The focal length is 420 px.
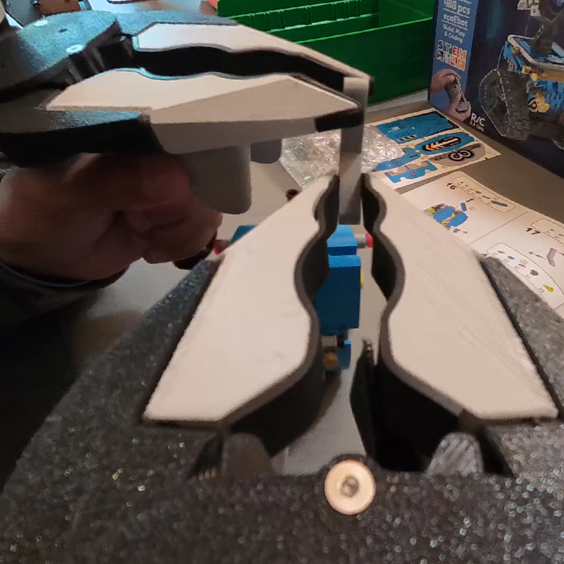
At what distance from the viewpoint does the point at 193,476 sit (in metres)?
0.064

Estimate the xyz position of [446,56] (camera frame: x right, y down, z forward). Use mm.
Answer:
(199, -274, 445)

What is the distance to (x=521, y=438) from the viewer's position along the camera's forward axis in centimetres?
5.9

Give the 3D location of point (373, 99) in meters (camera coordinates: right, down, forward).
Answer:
(0.125, -0.249, 0.525)

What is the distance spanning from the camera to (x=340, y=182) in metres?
0.139

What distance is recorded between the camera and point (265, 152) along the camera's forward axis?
7.31 inches

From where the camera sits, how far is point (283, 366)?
0.075 metres

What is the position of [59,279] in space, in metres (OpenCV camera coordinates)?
(-0.108, -0.004, 0.235)

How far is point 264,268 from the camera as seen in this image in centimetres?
9.5

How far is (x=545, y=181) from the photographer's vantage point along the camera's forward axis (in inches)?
15.38

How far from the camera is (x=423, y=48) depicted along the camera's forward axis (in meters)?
0.492

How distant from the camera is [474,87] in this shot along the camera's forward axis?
1.423 ft
